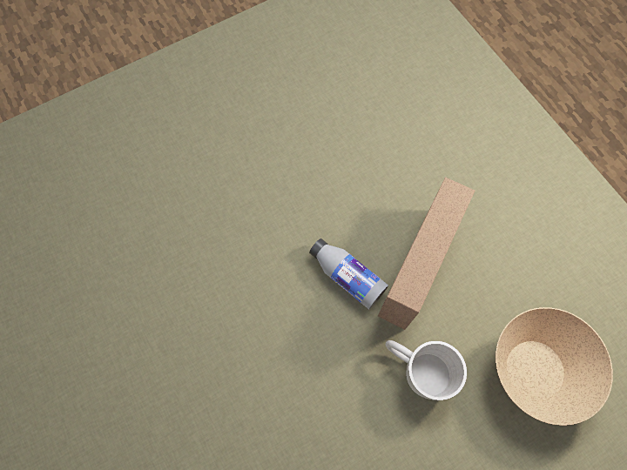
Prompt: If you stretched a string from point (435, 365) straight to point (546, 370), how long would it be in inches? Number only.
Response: 6

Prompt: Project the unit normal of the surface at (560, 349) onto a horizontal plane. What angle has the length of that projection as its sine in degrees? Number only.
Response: 58

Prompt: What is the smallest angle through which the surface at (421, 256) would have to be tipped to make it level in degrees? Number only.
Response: 0

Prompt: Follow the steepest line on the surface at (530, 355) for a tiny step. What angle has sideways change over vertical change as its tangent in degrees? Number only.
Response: 90

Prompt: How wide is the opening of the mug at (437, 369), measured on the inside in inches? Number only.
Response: 3

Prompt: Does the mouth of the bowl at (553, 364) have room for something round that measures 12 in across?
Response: No

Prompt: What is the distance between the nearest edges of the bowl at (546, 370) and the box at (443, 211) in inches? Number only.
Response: 5

